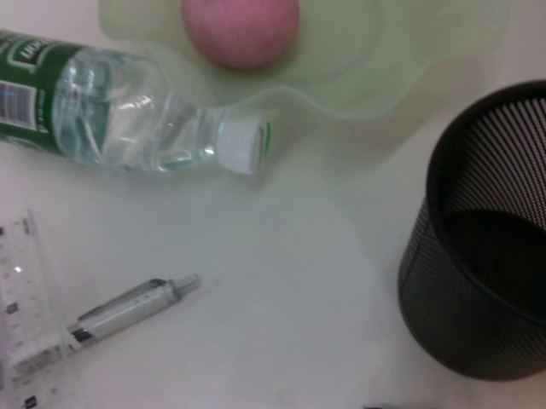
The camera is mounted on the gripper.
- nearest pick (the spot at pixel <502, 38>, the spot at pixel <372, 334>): the spot at pixel <372, 334>
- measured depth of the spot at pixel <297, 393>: 23 cm
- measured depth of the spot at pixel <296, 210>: 27 cm
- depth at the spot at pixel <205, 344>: 24 cm
